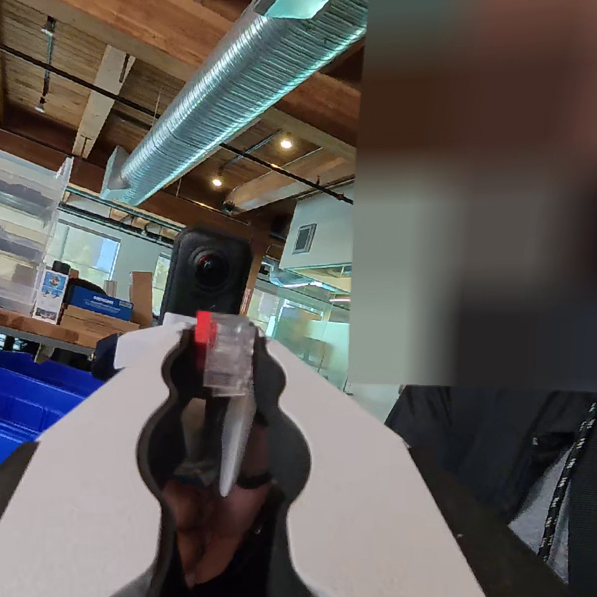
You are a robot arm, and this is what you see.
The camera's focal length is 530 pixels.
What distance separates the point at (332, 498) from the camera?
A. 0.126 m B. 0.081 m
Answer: B
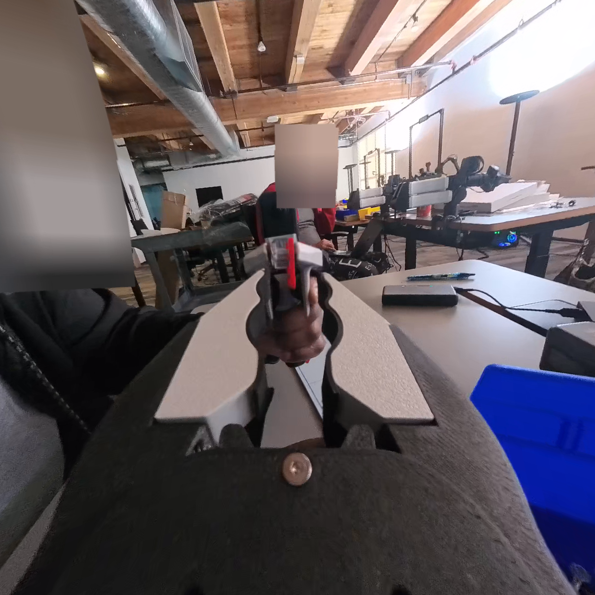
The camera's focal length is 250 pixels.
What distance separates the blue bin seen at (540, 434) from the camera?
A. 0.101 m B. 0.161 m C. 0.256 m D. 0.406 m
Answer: B
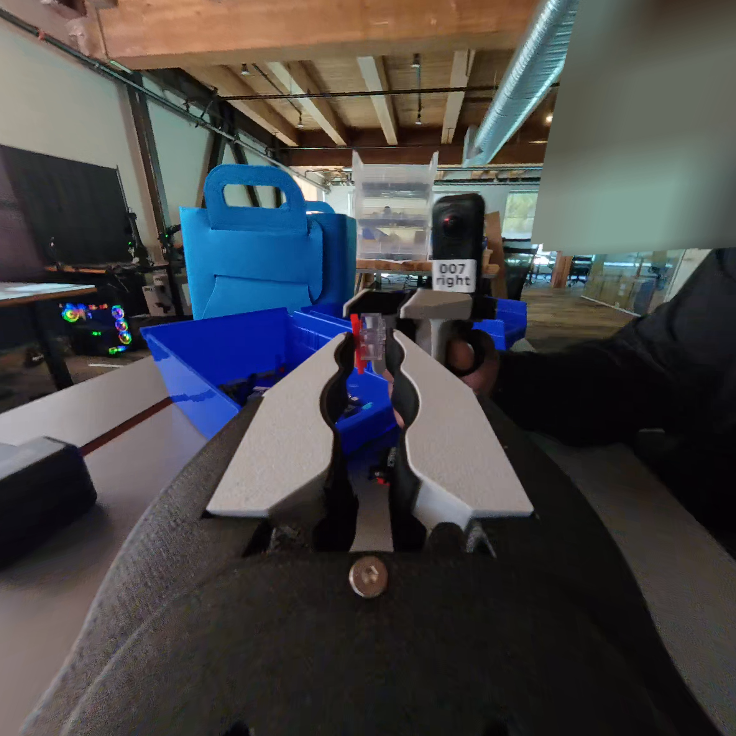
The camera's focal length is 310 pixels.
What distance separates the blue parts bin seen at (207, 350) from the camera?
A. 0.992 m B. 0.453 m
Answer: B
